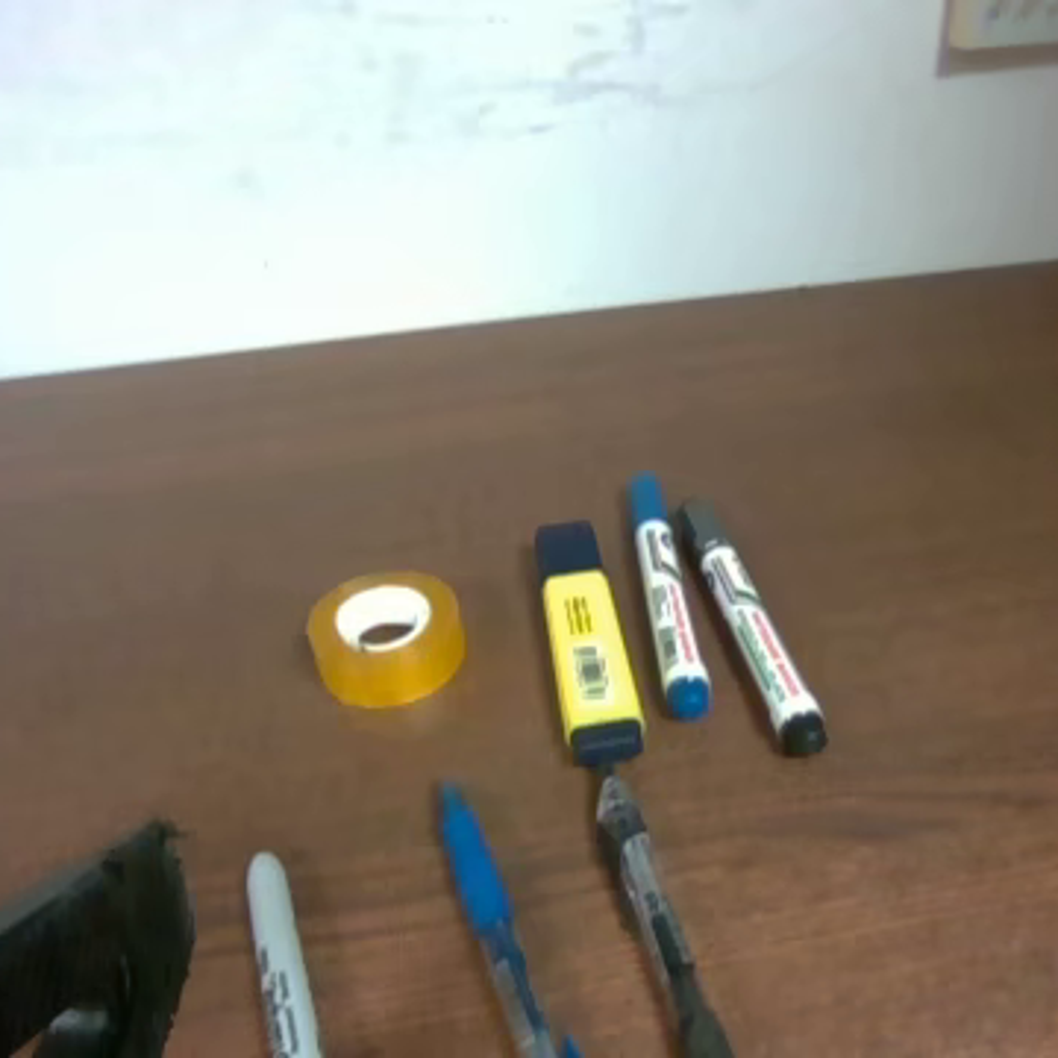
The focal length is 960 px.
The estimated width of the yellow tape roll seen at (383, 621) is 5.0 cm.
